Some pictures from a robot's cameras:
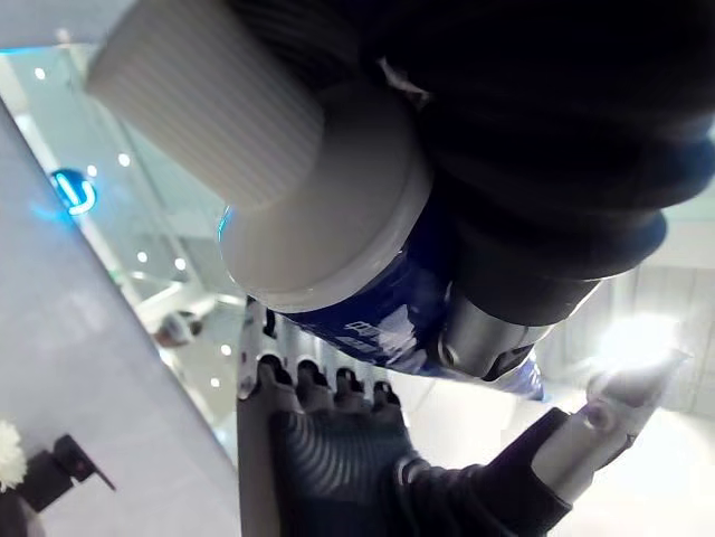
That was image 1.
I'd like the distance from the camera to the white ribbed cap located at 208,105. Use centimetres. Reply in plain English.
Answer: It's 4.9 cm away.
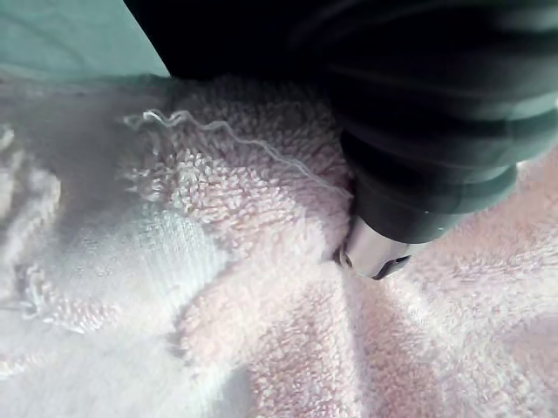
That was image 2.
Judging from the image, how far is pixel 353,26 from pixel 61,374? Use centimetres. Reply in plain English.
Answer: About 19.3 cm, straight-line.
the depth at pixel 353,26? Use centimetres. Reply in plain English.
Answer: Close to 5.9 cm.
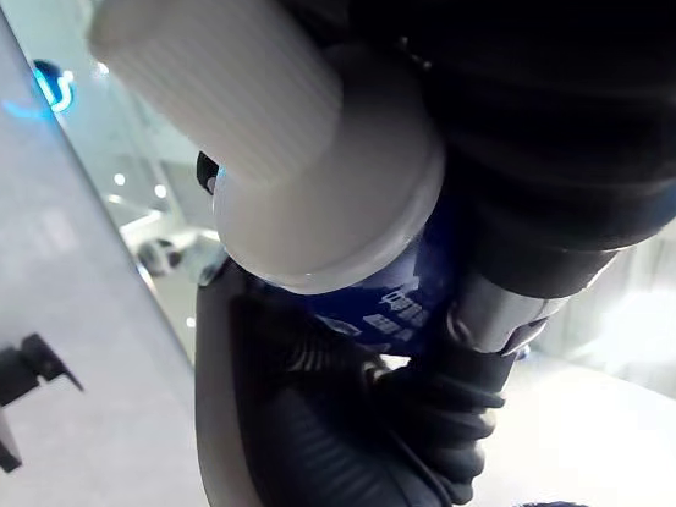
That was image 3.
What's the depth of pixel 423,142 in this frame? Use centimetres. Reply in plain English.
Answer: It's 6.3 cm away.
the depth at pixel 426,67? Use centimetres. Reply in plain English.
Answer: About 6.6 cm from the camera.
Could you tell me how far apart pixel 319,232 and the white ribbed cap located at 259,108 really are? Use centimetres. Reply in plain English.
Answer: About 2.2 cm, straight-line.
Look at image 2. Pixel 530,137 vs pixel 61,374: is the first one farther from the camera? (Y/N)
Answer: N
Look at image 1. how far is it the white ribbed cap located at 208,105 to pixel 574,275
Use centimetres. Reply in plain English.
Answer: approx 6.9 cm
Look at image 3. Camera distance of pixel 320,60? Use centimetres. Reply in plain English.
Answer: Looks like 6.5 cm.
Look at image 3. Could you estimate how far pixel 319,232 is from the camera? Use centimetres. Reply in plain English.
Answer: Close to 6.3 cm.
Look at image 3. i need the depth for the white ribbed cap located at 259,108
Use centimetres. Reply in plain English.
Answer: Depth: 6.0 cm.
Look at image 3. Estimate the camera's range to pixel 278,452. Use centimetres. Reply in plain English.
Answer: Roughly 9.2 cm.
